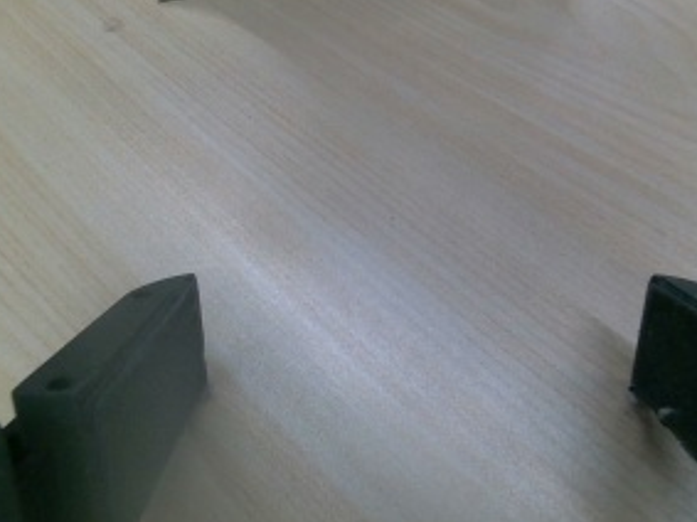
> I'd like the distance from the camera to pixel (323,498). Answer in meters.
0.093
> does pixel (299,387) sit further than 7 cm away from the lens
yes
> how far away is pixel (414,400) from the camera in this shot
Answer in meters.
0.101
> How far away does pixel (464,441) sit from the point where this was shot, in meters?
0.097
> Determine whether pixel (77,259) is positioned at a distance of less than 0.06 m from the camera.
no
